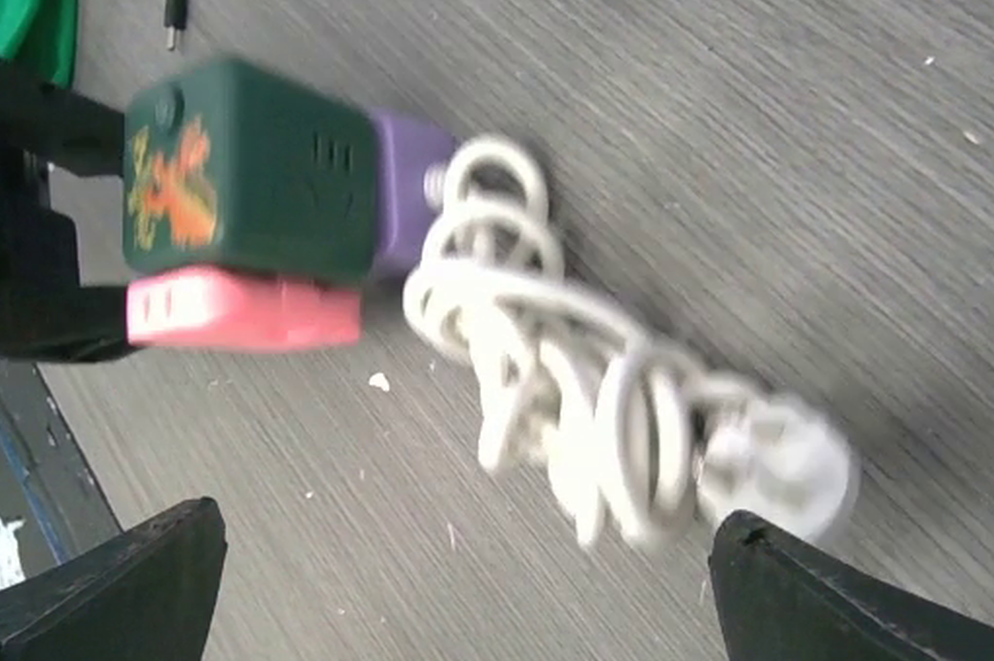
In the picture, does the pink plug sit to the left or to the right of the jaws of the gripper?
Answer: left
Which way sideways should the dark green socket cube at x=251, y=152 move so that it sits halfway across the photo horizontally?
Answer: right
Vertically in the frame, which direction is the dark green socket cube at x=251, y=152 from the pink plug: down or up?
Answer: up
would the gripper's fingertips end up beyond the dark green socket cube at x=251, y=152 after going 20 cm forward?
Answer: yep
